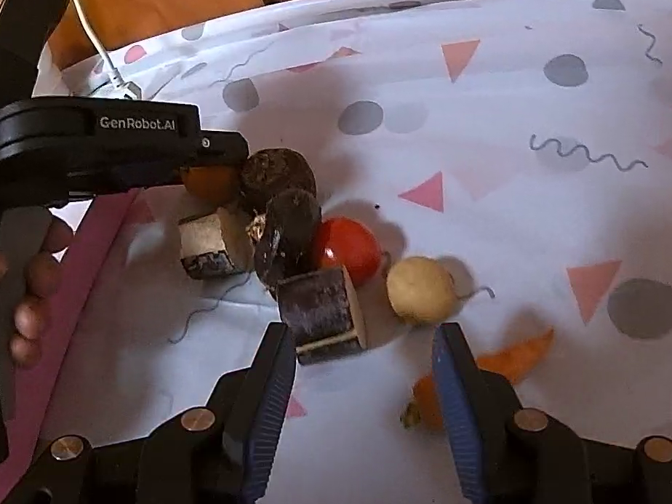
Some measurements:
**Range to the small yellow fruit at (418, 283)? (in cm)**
16.6 centimeters from the camera.

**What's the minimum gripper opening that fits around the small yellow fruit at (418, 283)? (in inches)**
About 1.0 inches.

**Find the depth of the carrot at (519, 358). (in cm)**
Somewhere near 14.4 centimeters.

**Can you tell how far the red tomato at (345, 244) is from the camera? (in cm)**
Around 18.6 centimeters.

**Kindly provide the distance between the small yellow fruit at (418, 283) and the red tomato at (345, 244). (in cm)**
Around 3.7 centimeters, point to point.

